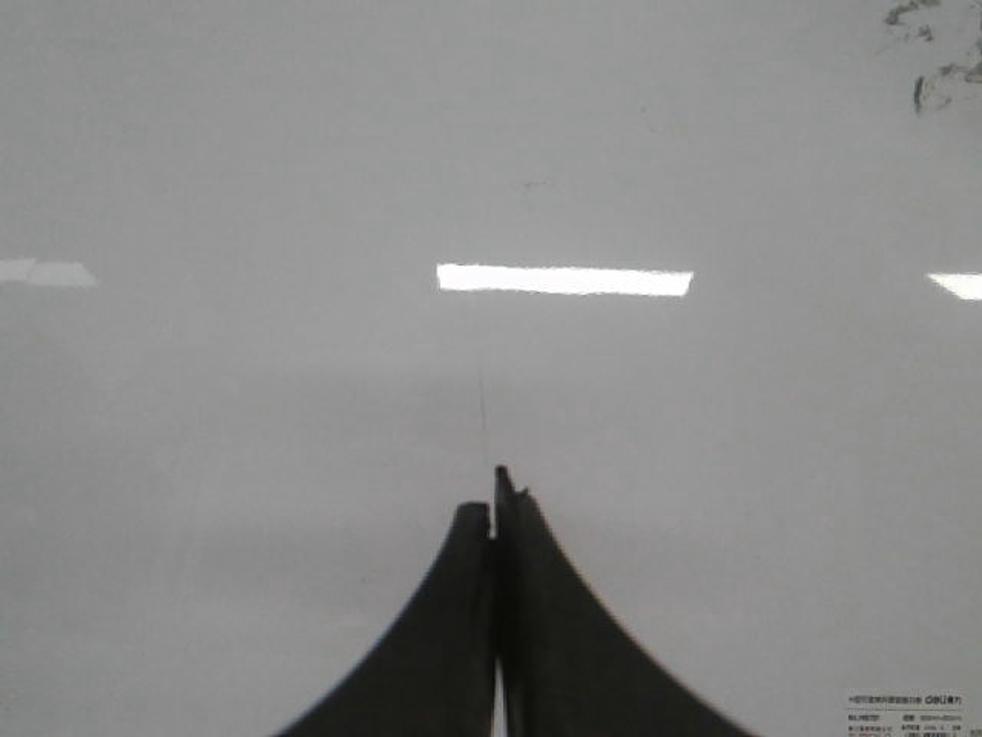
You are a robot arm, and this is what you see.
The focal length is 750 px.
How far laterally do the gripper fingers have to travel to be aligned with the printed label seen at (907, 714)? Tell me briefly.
About 144 millimeters right.
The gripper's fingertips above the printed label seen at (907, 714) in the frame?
Yes.
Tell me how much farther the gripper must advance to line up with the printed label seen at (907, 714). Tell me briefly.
108 millimeters or so.
